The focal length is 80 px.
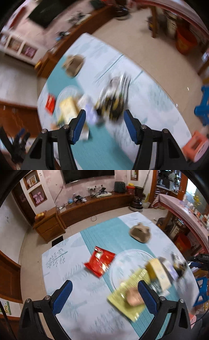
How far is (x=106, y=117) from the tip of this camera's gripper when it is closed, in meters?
0.09

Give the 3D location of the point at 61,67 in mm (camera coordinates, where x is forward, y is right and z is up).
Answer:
(370, -233, 118)

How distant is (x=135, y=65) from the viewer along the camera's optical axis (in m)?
0.21

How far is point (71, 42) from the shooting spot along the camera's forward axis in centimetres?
124.1

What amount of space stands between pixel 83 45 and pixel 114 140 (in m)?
0.39

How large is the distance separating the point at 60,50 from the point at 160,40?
5.515ft

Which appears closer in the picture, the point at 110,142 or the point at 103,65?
the point at 110,142

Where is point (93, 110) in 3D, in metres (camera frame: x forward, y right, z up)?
(0.194, -0.027, -0.051)

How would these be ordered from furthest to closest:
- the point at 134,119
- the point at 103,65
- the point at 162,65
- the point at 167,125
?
the point at 162,65
the point at 103,65
the point at 167,125
the point at 134,119

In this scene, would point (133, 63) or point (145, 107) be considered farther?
point (133, 63)

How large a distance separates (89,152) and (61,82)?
0.32 meters

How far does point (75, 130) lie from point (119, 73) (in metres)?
0.19

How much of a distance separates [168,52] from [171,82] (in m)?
0.41

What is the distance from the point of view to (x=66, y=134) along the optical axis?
6.1 cm

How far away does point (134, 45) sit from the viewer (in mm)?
902

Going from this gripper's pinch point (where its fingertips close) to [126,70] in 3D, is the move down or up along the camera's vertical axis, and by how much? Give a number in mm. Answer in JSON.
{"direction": "up", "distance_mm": 92}

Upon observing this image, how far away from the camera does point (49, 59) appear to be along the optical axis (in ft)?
3.69

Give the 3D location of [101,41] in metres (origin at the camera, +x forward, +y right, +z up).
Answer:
(0.282, -0.012, 0.195)

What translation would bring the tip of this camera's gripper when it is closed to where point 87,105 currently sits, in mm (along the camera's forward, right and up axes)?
(77, -46, -5)

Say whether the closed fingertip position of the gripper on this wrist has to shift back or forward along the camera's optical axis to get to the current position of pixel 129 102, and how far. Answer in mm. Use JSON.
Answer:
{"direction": "forward", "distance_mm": 66}

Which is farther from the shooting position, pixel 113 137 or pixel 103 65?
pixel 103 65

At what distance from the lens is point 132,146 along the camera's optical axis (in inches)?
6.44

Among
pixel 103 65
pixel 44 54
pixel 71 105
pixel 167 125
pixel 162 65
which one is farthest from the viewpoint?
pixel 44 54

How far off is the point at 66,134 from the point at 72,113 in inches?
6.52

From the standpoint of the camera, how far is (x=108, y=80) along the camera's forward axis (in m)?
0.23

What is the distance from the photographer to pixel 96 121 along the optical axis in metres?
0.19

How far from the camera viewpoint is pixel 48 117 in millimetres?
349
